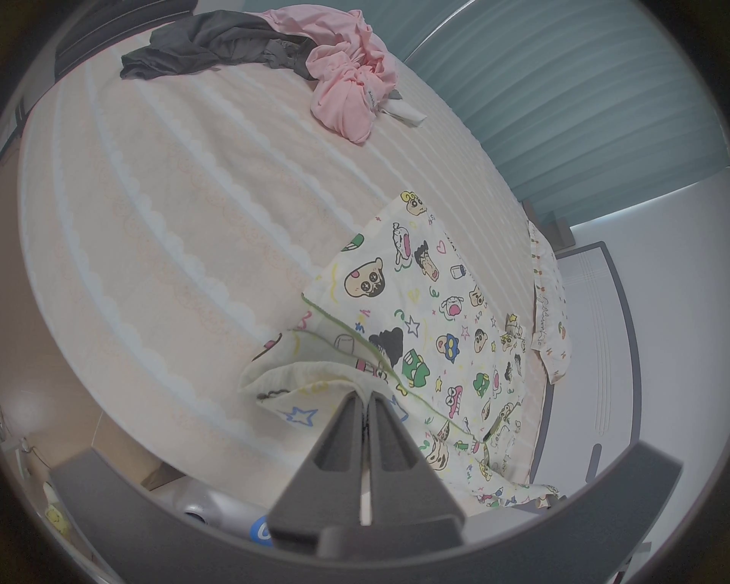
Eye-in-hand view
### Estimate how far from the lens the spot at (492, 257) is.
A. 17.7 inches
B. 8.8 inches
A.

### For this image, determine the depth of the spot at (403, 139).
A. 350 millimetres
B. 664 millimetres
A.

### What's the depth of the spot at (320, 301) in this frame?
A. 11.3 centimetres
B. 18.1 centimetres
B.

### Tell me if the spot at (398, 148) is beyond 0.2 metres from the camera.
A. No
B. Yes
B.

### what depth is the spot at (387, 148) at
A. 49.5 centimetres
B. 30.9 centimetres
B.

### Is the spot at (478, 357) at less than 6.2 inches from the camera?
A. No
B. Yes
A.

